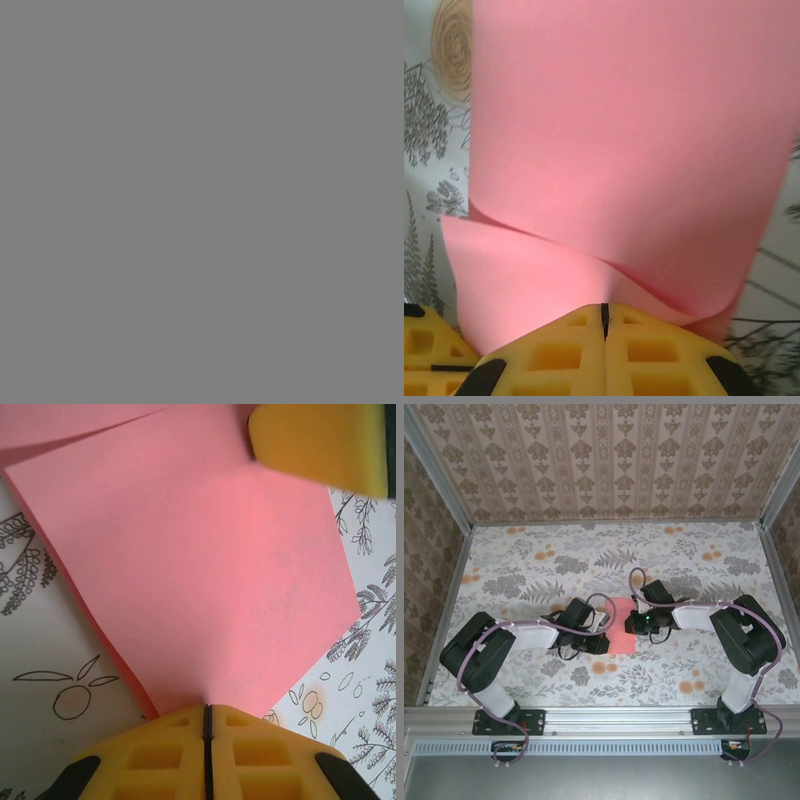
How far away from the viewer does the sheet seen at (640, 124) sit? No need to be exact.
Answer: 8 centimetres.
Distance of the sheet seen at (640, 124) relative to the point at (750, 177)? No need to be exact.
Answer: 3 centimetres.
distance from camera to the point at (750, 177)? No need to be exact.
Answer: 7 centimetres.
